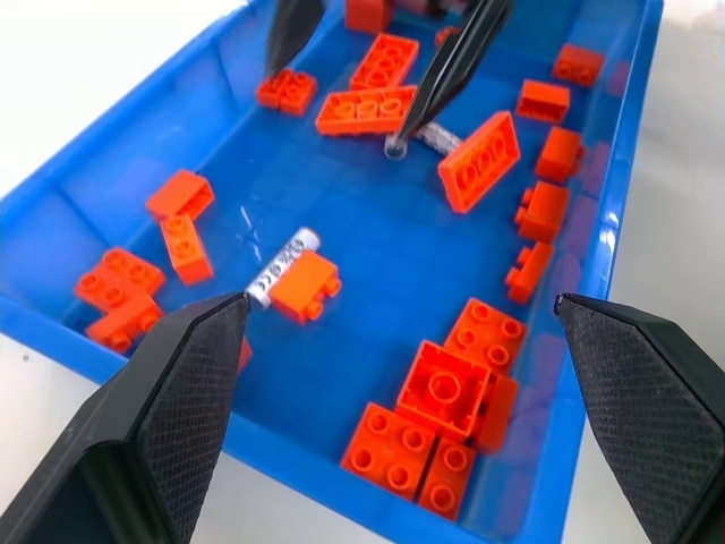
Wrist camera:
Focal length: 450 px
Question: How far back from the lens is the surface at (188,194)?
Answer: about 235 millimetres

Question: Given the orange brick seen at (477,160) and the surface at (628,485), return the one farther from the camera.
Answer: the orange brick seen at (477,160)

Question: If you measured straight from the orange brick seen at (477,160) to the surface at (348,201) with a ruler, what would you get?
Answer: about 76 millimetres

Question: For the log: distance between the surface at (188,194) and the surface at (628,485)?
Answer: about 224 millimetres

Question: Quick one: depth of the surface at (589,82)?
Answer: about 306 millimetres

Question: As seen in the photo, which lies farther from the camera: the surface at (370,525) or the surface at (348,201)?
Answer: the surface at (348,201)

